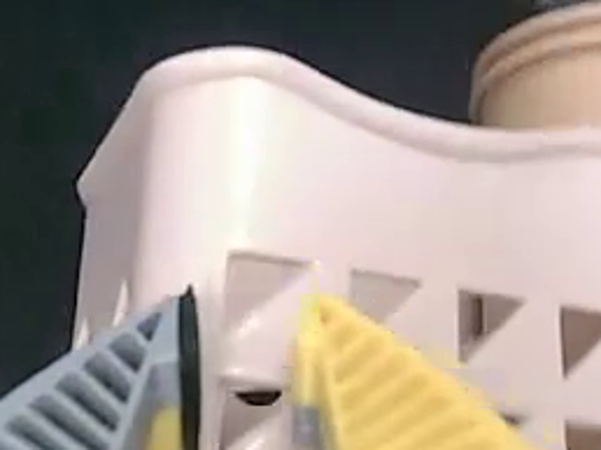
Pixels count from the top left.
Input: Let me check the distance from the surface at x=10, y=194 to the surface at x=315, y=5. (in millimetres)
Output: Roughly 75 mm in a straight line.
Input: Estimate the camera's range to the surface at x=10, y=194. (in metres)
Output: The surface at x=10, y=194 sits about 0.177 m away.
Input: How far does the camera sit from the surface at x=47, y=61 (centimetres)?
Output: It's 18.8 cm away.
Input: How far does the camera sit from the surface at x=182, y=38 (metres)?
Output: Close to 0.201 m.
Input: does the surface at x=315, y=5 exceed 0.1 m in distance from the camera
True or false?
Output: true
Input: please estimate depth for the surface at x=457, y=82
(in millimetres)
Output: Approximately 222 mm.
